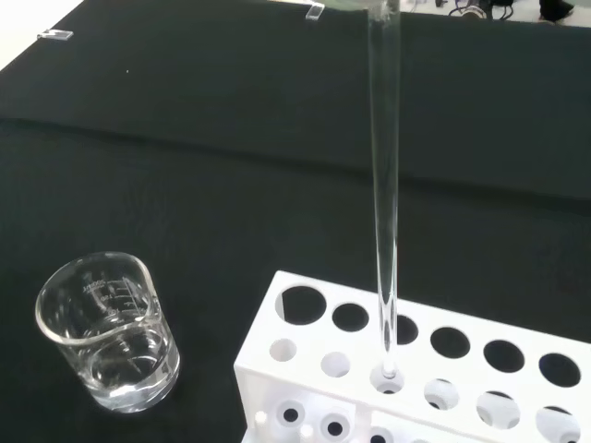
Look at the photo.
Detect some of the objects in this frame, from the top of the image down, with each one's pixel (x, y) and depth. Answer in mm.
1. clear plastic clip: [50, 34], 795 mm
2. clear glass beaker: [102, 310], 395 mm
3. white test tube rack: [461, 378], 305 mm

